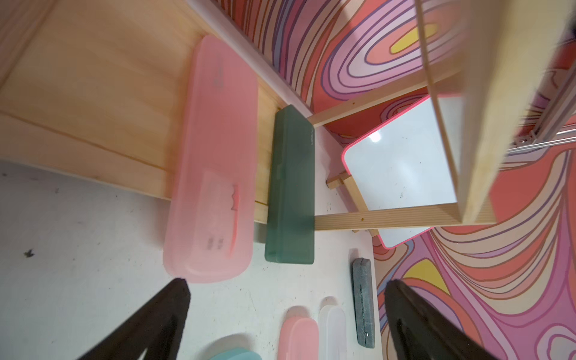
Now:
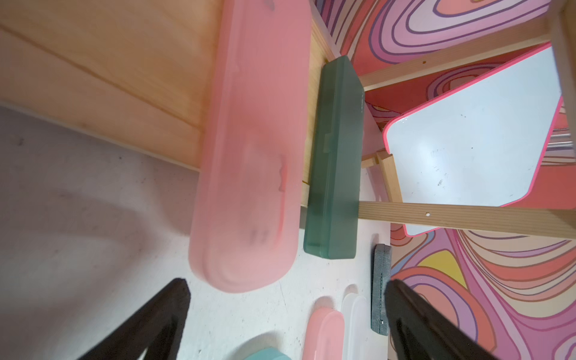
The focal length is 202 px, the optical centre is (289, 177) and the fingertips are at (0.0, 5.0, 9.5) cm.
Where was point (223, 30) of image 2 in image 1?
[186, 106]
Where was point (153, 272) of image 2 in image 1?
[139, 277]
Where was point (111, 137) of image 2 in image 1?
[112, 183]
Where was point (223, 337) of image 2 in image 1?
[196, 333]
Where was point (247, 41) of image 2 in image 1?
[203, 111]
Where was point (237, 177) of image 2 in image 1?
[196, 201]
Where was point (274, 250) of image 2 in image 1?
[230, 253]
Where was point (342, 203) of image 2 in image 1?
[296, 218]
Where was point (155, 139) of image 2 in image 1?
[139, 182]
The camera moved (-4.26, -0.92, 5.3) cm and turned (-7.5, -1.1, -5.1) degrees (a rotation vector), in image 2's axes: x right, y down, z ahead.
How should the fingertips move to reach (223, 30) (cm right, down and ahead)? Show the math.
Match in image 1: (186, 106)
Lens distortion: small
With the camera's turn undone = (186, 106) rotated by (7.5, 1.1, 5.1) degrees = (193, 66)
Disparity in y = 66 − 30 = 36 px
Pixels from centre = 66 − 177 = -111 px
Depth = (focal length × move down − pixels from centre × move ahead) / disparity = (202 × (-0.92) − (-111) × 5.3) / 36 = (-185.84 − (-588.3)) / 36 = 402.46 / 36 = 11.2 cm
Right of the camera ≈ -3.7 cm
Down from the camera ≈ -7.6 cm
Offset = (right, down, depth) − fingertips = (-3.7, -7.6, 11.2) − (0.0, 5.0, 9.5) = (-3.7, -12.6, 1.7) cm
Is that point where the fingertips would close? no
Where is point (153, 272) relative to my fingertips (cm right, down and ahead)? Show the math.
Match in image 1: (139, 277)
Lens distortion: small
With the camera's turn undone = (139, 277) rotated by (7.5, 1.1, 5.1) degrees = (145, 232)
Disparity in y = 232 − 272 = -40 px
Pixels from centre = 232 − 177 = 55 px
Depth = (focal length × move down − pixels from centre × move ahead) / disparity = (202 × (-0.92) − 55 × 5.3) / (-40) = (-185.84 − 291.5) / (-40) = -477.34 / (-40) = 11.9 cm
Right of the camera ≈ -8.0 cm
Down from the camera ≈ 5.3 cm
Offset = (right, down, depth) − fingertips = (-8.0, 5.3, 11.9) − (0.0, 5.0, 9.5) = (-8.0, 0.3, 2.4) cm
Is that point where the fingertips would close? no
